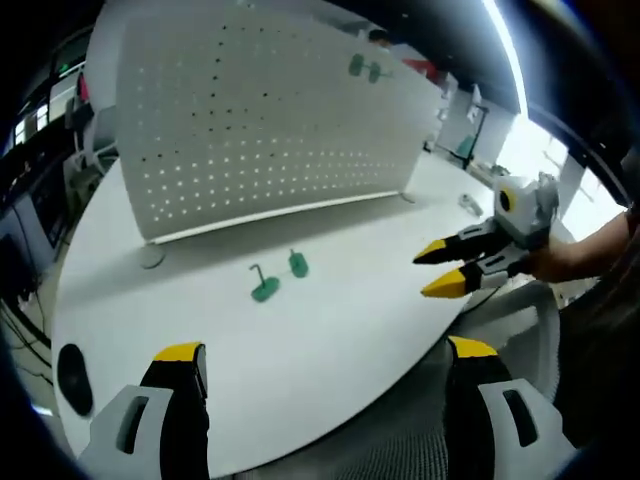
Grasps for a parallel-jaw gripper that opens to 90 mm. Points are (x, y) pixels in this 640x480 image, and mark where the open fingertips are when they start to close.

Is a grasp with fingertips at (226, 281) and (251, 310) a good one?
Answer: No

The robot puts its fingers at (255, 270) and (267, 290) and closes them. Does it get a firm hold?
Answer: Yes

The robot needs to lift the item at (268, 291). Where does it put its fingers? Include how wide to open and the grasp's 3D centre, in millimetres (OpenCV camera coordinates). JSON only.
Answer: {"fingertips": [[248, 267], [275, 291]], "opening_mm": 57, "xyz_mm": [-84, 47, 281]}

